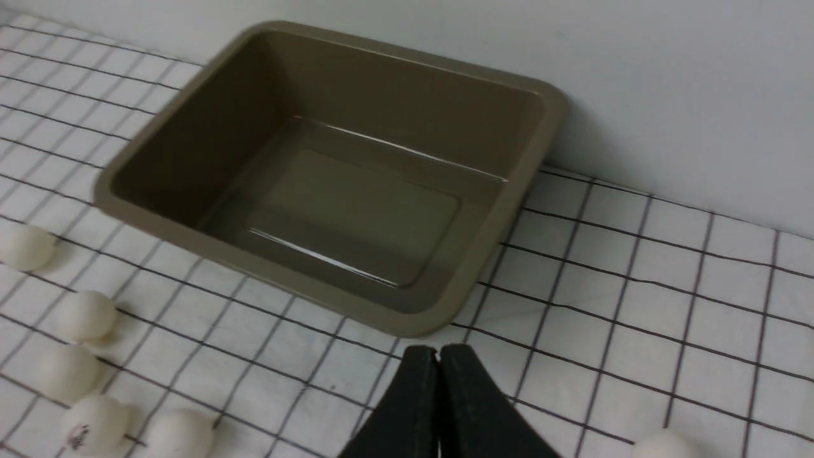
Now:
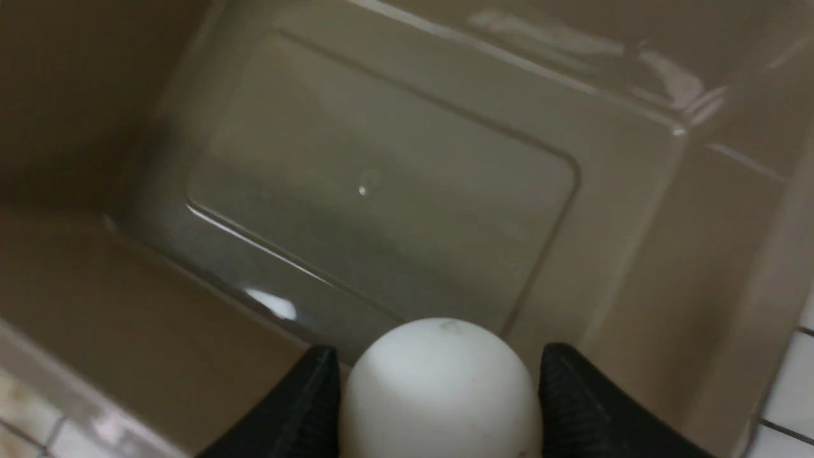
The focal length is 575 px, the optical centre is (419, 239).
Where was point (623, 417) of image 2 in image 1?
on the gripper
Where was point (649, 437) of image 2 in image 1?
on the gripper
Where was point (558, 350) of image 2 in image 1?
on the gripper
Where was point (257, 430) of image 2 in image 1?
on the gripper
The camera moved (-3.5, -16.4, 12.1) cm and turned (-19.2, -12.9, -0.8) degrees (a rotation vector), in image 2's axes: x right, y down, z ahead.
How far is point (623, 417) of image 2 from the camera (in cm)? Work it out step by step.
Match in image 1: it moves with the camera, so can't triangulate
Estimated depth: about 8.5 cm
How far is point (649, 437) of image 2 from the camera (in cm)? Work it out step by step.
Match in image 1: it moves with the camera, so can't triangulate
Estimated depth: about 7.9 cm
